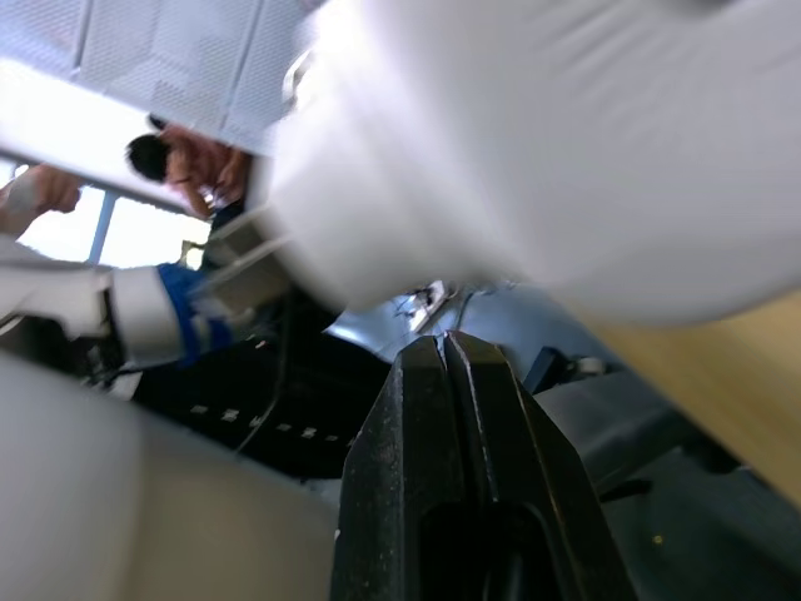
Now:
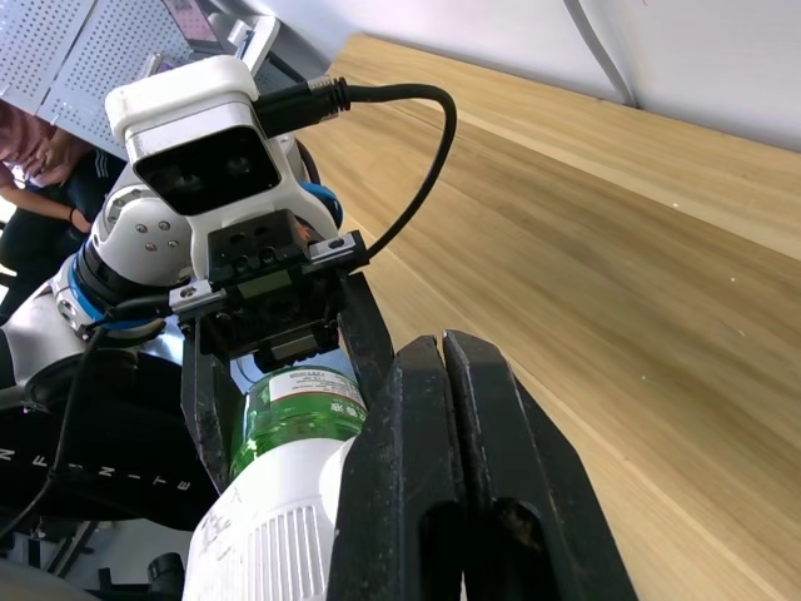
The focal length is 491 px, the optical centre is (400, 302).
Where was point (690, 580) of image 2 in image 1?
out of view
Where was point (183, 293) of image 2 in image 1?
moved
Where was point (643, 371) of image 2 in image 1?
out of view
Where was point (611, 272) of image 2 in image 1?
out of view
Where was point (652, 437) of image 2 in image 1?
out of view
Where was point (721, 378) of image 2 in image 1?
out of view
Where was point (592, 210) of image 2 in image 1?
out of view
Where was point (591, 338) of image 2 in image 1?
out of view
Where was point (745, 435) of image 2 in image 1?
out of view
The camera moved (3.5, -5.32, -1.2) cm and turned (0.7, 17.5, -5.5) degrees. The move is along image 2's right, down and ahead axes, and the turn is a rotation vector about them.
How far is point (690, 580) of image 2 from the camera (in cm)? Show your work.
In image 1: out of view, so can't triangulate
Depth ≈ 22.8 cm
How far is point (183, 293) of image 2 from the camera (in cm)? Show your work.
In image 1: it moved, so can't triangulate
Depth ≈ 17.5 cm
